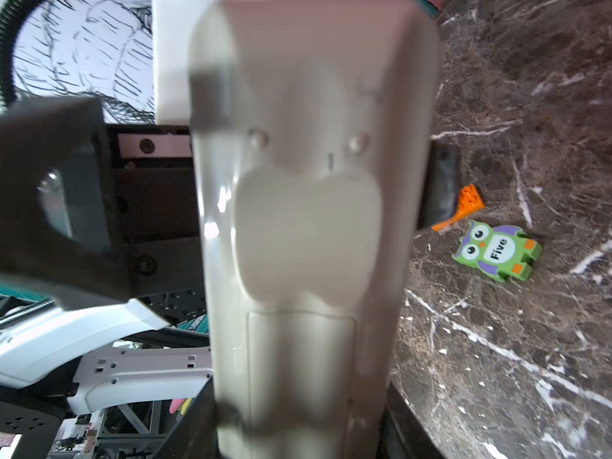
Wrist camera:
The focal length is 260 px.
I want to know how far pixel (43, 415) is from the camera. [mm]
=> ~249 mm
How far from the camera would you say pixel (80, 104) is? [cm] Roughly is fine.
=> ~7 cm
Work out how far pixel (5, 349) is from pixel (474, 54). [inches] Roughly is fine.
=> ~27 in
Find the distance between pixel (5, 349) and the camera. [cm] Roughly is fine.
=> ~22 cm
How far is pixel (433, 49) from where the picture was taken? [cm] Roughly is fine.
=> ~5 cm
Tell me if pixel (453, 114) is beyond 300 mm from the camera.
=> yes
